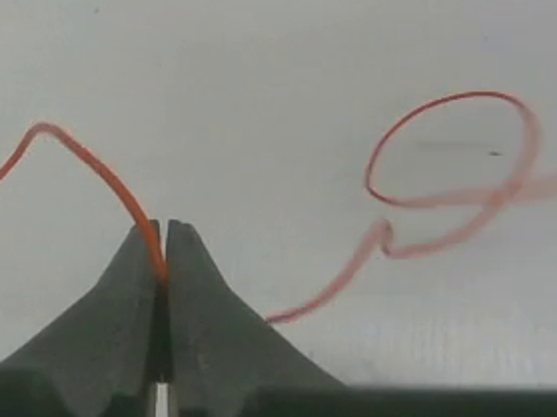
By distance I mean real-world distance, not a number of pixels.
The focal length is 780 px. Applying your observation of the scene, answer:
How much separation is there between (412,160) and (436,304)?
0.067 metres

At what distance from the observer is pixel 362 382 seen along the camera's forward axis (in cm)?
35.4

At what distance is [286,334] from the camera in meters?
0.360

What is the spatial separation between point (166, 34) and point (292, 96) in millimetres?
76

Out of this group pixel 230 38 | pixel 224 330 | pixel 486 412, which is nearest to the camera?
pixel 486 412

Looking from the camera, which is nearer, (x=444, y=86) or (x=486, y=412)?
(x=486, y=412)

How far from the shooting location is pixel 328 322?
36.1 cm

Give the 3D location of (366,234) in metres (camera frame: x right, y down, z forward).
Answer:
(0.039, 0.010, 0.370)

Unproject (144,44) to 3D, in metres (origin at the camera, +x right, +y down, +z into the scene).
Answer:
(-0.070, -0.088, 0.405)

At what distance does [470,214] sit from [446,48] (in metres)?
0.084

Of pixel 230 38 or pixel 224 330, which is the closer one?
pixel 224 330

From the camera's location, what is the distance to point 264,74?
15.55 inches

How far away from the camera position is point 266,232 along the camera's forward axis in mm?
373

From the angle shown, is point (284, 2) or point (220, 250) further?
point (284, 2)

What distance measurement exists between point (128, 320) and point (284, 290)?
0.269 metres

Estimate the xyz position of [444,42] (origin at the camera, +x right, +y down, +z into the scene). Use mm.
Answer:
(80, -83, 394)

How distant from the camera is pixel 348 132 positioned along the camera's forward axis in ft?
1.259

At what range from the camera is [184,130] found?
0.390 meters

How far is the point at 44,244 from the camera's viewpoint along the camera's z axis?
38.0cm

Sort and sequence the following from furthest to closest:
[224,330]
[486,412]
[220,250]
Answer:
[220,250]
[224,330]
[486,412]

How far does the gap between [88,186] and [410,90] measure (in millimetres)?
164

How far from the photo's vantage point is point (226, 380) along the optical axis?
8.0cm

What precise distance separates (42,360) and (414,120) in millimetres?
318
